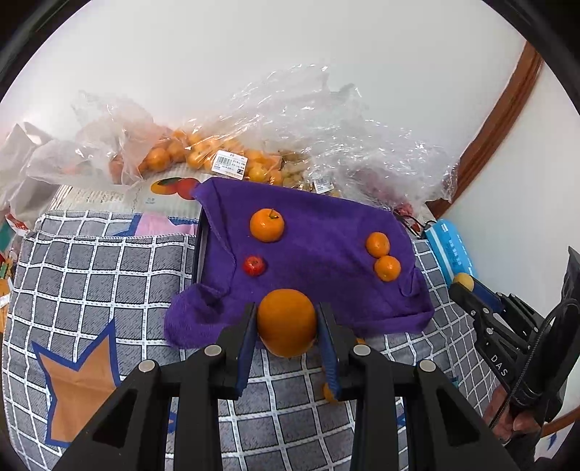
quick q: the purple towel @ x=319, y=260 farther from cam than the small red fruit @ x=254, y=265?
Yes.

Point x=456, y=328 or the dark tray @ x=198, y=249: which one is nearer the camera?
dark tray @ x=198, y=249

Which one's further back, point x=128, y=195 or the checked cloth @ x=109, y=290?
point x=128, y=195

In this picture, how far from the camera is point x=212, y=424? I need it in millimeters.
47

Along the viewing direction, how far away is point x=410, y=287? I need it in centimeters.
30.8

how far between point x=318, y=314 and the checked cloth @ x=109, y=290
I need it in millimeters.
224

